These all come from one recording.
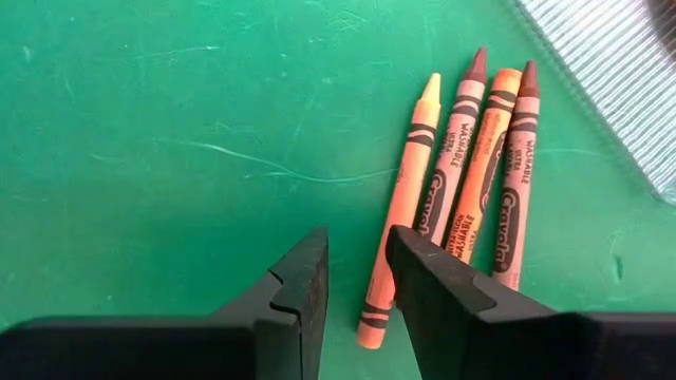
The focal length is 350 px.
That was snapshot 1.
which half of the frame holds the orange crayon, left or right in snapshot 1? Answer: Right.
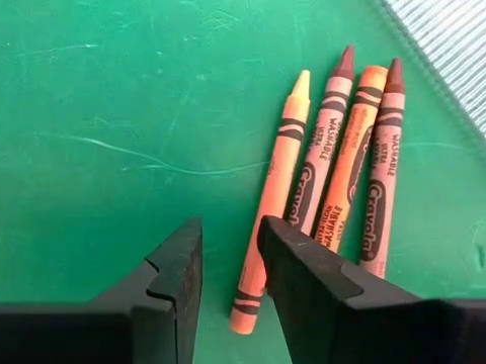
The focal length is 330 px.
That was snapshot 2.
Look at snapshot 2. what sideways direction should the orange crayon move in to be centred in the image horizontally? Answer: Left.
